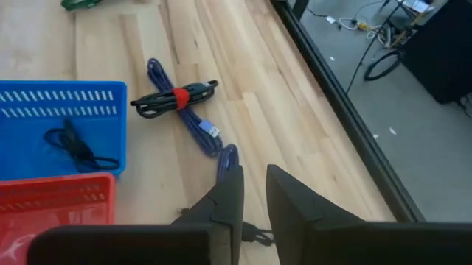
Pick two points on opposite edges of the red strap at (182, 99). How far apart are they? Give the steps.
Physical span ~ 2.5 cm
Endpoints: (179, 88), (184, 107)
Span in pixels = sqrt((184 - 179)**2 + (107 - 88)**2) = 20 px
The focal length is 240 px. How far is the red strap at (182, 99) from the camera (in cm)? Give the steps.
Depth = focal length * physical span / span in pixels = 240 * 2.5 / 20 = 30.0 cm
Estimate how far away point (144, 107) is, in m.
0.283
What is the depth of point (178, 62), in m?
0.386
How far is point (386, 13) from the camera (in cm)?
252.3
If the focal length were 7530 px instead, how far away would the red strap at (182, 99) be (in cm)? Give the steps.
Depth = focal length * physical span / span in pixels = 7530 * 2.5 / 20 = 941.2 cm
